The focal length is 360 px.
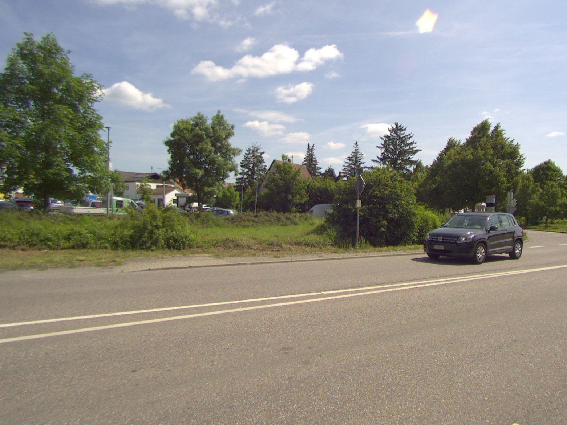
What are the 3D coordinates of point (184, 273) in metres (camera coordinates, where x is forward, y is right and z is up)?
(8.14, -2.22, -1.33)

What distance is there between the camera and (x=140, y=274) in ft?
26.7

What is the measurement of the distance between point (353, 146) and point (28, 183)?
201 ft

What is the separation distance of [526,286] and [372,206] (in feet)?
42.4

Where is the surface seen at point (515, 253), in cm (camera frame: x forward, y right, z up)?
(1286, 862, -148)

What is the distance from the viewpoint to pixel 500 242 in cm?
1181

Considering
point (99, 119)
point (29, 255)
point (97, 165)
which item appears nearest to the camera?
point (29, 255)

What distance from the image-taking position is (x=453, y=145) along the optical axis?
33826 millimetres

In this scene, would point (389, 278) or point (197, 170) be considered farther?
point (197, 170)

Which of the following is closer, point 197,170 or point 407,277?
point 407,277

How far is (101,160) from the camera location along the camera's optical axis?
2204 cm

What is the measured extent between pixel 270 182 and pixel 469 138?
1972cm

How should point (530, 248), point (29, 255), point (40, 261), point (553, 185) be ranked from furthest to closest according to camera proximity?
1. point (553, 185)
2. point (530, 248)
3. point (29, 255)
4. point (40, 261)

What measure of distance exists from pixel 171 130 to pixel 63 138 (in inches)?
295

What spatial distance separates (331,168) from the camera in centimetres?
7123

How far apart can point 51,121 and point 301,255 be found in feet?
47.2

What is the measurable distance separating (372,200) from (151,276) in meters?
15.0

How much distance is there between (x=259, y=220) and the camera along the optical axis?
2804cm

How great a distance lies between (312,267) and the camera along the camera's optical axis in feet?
30.6

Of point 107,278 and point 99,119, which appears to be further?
point 99,119

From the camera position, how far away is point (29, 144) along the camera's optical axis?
58.8ft

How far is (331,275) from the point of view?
837 centimetres

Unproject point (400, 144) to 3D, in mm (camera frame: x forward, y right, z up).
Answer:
(65535, 21654, 12077)
